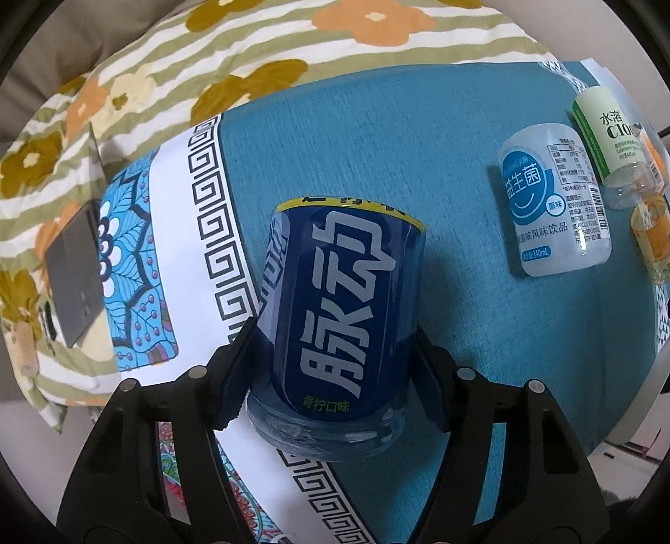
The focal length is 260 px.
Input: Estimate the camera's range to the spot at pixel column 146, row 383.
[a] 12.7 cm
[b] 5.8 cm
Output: a
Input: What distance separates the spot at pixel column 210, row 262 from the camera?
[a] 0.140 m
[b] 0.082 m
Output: a
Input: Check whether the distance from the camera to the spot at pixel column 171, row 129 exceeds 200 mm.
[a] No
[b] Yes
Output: b
